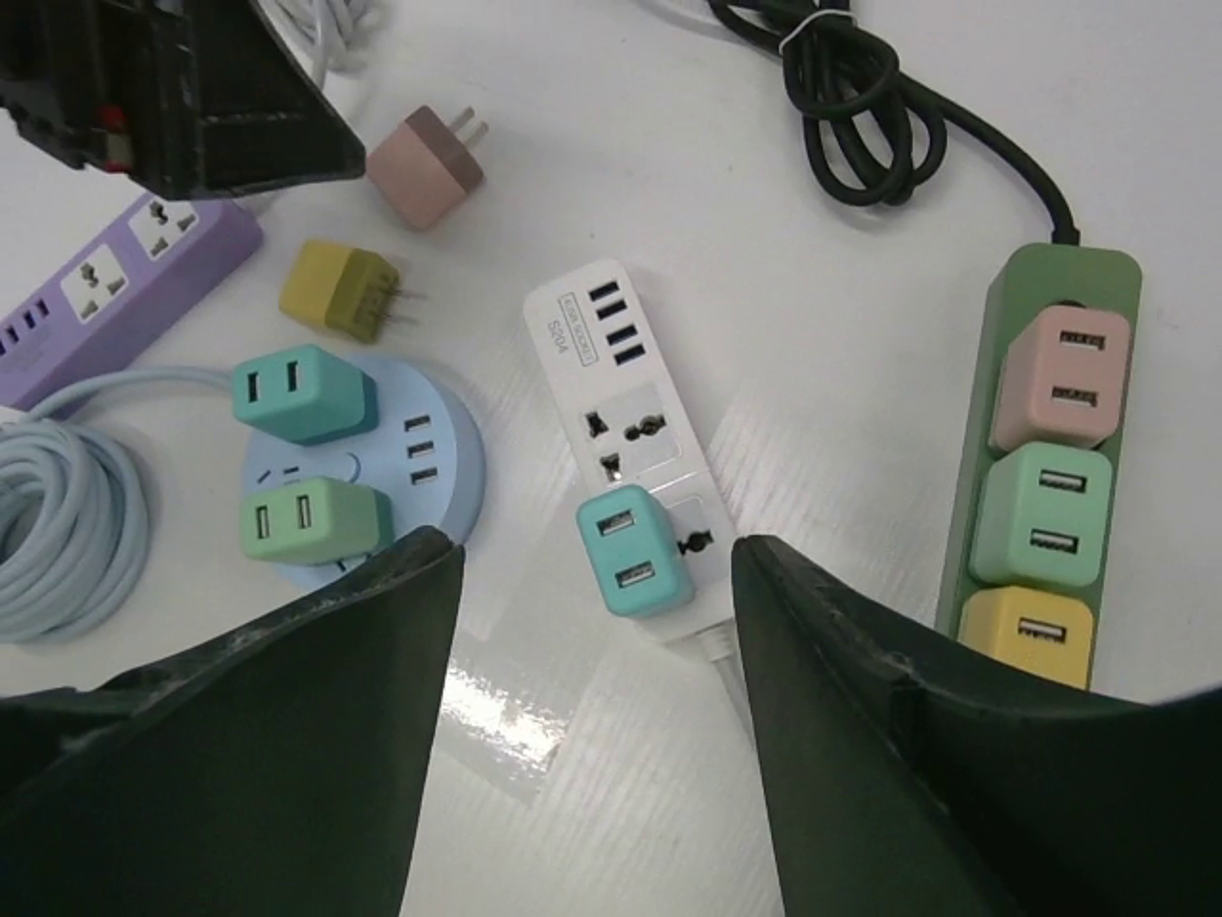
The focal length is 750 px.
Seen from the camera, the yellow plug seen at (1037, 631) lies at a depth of 20.9 centimeters.
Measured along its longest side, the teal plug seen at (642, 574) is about 4.3 centimeters.
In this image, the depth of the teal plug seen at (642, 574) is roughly 24.1 centimeters.
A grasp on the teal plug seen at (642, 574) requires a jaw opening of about 2.8 centimeters.
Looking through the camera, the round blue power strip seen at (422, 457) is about 31.9 centimeters away.
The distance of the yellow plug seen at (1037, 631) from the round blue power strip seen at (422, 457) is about 23.3 centimeters.
